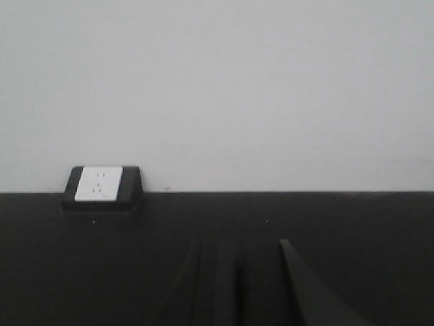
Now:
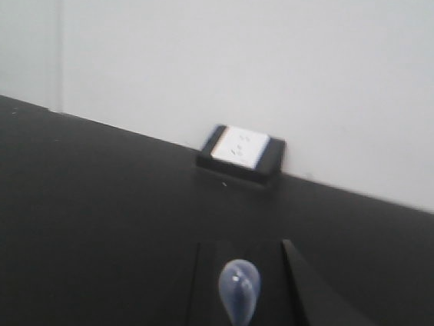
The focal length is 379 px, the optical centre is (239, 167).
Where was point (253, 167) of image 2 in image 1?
[115, 199]
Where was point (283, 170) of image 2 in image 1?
[145, 190]
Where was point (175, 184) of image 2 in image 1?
[47, 237]
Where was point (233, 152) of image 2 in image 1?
[94, 191]
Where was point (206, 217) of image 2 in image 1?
[82, 261]
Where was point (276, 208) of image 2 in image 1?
[142, 231]
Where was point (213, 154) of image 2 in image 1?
[76, 198]
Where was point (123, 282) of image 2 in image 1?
out of view
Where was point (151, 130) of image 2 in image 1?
[10, 186]
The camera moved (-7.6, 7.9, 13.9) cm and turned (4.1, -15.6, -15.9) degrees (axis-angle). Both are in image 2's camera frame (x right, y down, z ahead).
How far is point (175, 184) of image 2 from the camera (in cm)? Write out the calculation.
Match in image 1: (47, 237)
Lens distortion: small
With the camera's turn undone = (47, 237) rotated by (-4.1, 15.6, 15.9) degrees = (147, 220)
Disparity in y = 220 - 184 = 36 px
Pixels from centre = 220 - 167 = 53 px
Depth = (focal length · move down - pixels from centre · move ahead) / disparity = (379 · 7.9 - 53 · 13.9) / 36 = (2994.1 - 736.7) / 36 = 2257.4 / 36 = 62.7 cm
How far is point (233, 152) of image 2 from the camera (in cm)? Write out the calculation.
Match in image 1: (94, 191)
Lens distortion: small
With the camera's turn undone = (94, 191) rotated by (-4.1, 15.6, 15.9) degrees = (198, 191)
Disparity in y = 191 - 152 = 39 px
Pixels from centre = 191 - 167 = 24 px
Depth = (focal length · move down - pixels from centre · move ahead) / disparity = (379 · 7.9 - 24 · 13.9) / 39 = (2994.1 - 333.6) / 39 = 2660.5 / 39 = 68.2 cm
